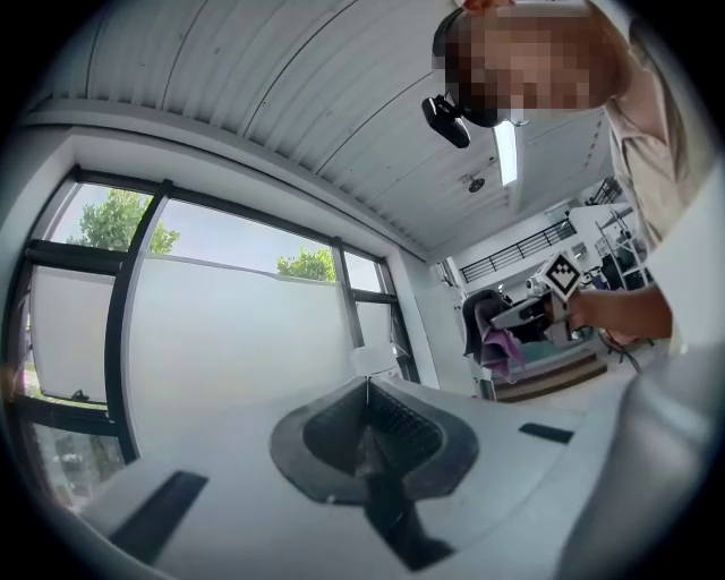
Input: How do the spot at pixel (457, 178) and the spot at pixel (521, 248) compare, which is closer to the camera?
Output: The spot at pixel (457, 178), I think.
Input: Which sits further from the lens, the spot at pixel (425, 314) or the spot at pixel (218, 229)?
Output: The spot at pixel (425, 314) is further.
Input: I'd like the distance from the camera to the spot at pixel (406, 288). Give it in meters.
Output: Maybe 2.35 m.
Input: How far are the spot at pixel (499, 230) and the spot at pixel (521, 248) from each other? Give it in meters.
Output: Close to 5.23 m.
